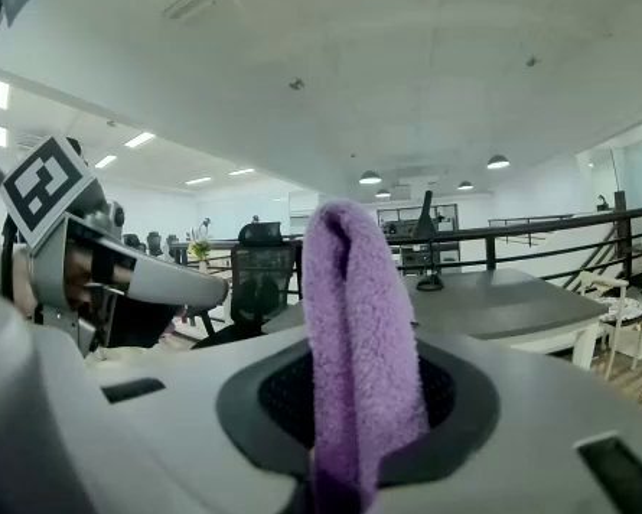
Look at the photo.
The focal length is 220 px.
Operator: From where the camera stands, is pixel (x=220, y=247) or pixel (x=232, y=78) closer?
Robot: Pixel (x=220, y=247).
Operator: Can you estimate how far pixel (x=232, y=78) is from pixel (x=231, y=107)?
Robot: Approximately 0.40 metres.
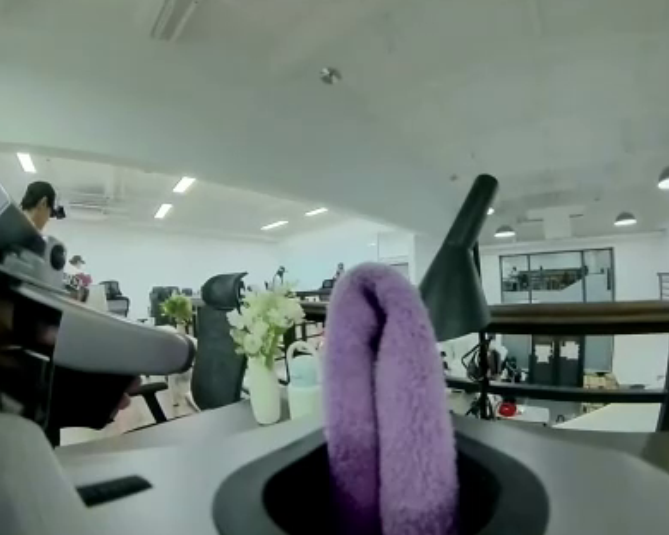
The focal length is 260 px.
Operator: From where the camera stands, is pixel (x=330, y=184) or pixel (x=506, y=408) closer?
Robot: Pixel (x=330, y=184).
Operator: Can you estimate how far pixel (x=330, y=184) is from pixel (x=261, y=160)?
Robot: Approximately 1.04 metres.
